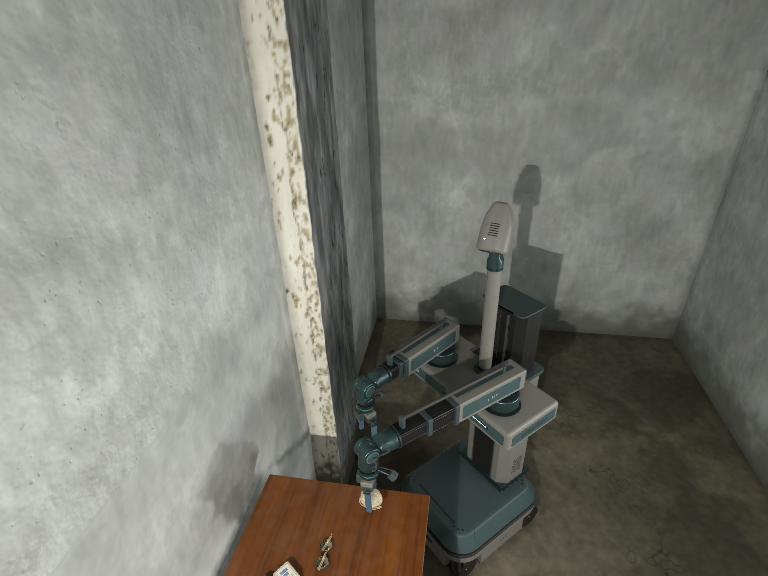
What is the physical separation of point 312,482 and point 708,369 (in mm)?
2747

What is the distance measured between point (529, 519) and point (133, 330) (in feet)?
6.741

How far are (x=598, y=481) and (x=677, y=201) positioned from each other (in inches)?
73.96

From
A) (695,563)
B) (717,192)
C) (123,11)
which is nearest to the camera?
(123,11)

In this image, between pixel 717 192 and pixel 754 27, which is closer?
pixel 754 27

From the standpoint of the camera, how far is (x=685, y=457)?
2568 mm

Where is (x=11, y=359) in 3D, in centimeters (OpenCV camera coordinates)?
(-58.4, 11.2, 71.1)

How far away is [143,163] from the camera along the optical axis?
0.976 metres

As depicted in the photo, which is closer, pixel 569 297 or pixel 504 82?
pixel 504 82

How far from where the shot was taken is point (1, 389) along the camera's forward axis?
69.9cm

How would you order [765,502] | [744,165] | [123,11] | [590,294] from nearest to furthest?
[123,11], [765,502], [744,165], [590,294]

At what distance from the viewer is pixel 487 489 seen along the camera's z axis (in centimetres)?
214.3

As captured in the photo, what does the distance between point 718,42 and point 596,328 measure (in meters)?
1.996

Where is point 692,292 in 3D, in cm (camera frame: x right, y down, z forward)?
(221.0, 3.2, 324.9)

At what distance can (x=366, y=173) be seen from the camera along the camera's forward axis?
124.20 inches

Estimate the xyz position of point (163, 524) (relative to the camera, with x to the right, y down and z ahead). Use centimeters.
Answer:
(-54.6, 58.5, 112.3)

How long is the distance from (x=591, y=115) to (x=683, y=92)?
1.664 feet

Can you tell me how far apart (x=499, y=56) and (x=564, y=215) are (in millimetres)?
1140

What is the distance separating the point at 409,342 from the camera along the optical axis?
5.726 feet

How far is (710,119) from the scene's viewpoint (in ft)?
8.971

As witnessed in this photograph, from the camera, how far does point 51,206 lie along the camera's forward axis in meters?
0.765

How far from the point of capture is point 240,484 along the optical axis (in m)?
1.529

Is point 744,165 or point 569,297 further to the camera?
point 569,297
